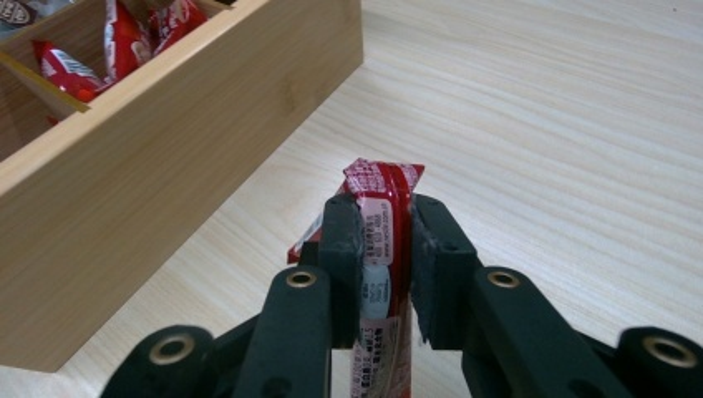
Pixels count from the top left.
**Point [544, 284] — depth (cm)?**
about 15.0 cm

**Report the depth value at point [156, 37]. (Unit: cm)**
about 17.1 cm

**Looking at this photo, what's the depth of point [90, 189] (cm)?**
about 12.4 cm

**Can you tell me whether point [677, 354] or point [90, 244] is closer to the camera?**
point [677, 354]

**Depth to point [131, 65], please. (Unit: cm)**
about 13.6 cm

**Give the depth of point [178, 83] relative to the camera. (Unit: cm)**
about 13.4 cm

